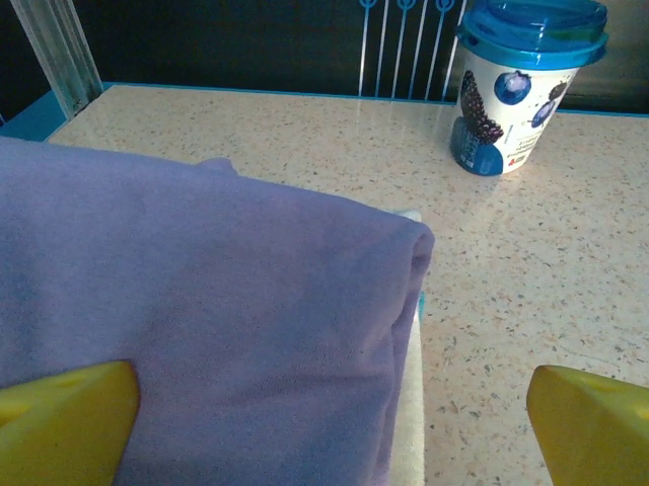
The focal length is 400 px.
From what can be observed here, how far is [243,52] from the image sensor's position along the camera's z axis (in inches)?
16.67

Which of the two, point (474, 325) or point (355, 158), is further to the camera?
point (355, 158)

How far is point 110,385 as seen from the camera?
84mm

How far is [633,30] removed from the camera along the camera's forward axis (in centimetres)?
37.8

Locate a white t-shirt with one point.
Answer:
(409, 430)

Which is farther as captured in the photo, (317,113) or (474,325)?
(317,113)

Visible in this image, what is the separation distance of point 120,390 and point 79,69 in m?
0.471

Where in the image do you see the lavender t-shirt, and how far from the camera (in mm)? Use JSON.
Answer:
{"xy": [202, 294], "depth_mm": 98}

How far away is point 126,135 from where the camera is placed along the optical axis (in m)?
0.349

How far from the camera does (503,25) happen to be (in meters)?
0.252

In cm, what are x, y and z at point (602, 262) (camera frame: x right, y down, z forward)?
(17.6, 1.3, 24.6)

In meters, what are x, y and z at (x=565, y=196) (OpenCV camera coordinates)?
(0.182, -0.034, 0.296)

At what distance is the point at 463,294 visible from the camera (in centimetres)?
22.6

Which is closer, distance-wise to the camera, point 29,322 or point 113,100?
point 29,322

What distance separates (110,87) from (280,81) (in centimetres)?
19.9

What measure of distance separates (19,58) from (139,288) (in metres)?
0.434

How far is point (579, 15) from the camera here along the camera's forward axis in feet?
0.831

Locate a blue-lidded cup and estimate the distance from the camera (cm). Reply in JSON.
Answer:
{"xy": [527, 85], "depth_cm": 25.1}

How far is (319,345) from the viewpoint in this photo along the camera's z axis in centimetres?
9.8
